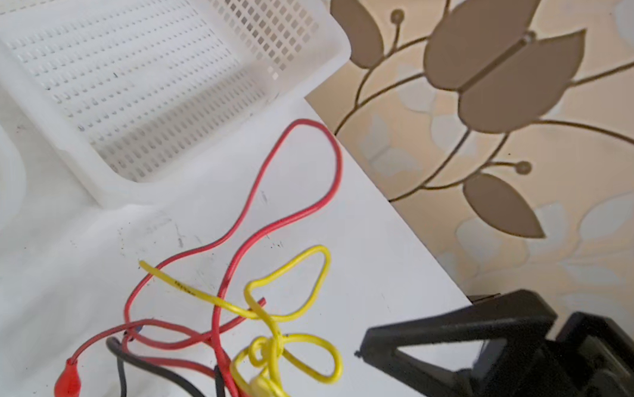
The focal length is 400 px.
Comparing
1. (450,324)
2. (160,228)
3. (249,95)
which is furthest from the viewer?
(249,95)

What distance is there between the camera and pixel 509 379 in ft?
0.663

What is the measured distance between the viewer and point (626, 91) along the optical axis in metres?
0.480

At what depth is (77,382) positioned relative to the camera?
0.247m

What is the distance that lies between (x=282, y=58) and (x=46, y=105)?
1.065 ft

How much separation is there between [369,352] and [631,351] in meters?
0.100

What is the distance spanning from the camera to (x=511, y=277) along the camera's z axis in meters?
0.627

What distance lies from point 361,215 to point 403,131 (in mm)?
146

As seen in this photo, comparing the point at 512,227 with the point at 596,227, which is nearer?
the point at 596,227

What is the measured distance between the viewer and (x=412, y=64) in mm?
557

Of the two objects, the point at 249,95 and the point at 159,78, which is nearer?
the point at 159,78

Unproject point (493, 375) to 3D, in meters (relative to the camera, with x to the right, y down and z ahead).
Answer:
(0.078, 0.076, 0.201)

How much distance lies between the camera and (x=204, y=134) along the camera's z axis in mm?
418

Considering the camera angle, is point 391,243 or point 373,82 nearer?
point 391,243

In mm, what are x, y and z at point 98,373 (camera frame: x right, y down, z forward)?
(-161, 121, 264)

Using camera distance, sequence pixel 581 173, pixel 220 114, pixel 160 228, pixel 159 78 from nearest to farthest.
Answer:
pixel 160 228
pixel 159 78
pixel 220 114
pixel 581 173

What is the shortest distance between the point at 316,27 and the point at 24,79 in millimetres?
332

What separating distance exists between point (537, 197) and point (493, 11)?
21.7cm

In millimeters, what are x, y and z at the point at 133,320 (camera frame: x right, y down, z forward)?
(-149, 92, 296)

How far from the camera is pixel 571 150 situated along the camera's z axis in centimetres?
52.4

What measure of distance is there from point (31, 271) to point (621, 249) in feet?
2.061

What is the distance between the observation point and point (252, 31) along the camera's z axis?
498mm

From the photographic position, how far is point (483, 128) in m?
0.555
